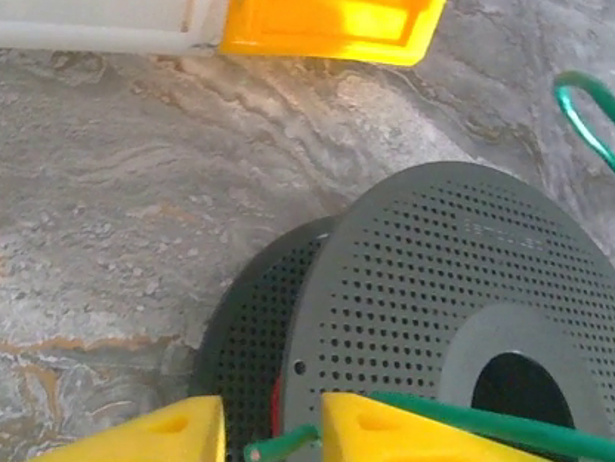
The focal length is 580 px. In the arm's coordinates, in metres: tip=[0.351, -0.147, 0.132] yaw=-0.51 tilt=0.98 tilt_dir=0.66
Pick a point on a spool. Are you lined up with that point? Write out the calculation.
Spool: at (475, 282)
Where the gripper would land if lowered straight down: (89, 447)
Gap right in the picture ≈ 0.113 m
Gap up in the picture ≈ 0.054 m
Picture right, in the arm's axes = (cos(yaw), sin(yaw)) = (cos(-0.51), sin(-0.51)) = (0.873, -0.488)
Picture up, in the arm's axes = (-sin(yaw), cos(yaw)) = (0.488, 0.873)
Move = gap right × picture right + gap up × picture up = 0.113 × (0.873, -0.488) + 0.054 × (0.488, 0.873) = (0.125, -0.008) m
Target = tip + move = (0.351, -0.147) + (0.125, -0.008) = (0.476, -0.155) m
Length of the move = √(0.125² + (-0.008)²) = 0.125 m
Lined up (within 0.02 m)? 0.125 ≥ 0.02, so no
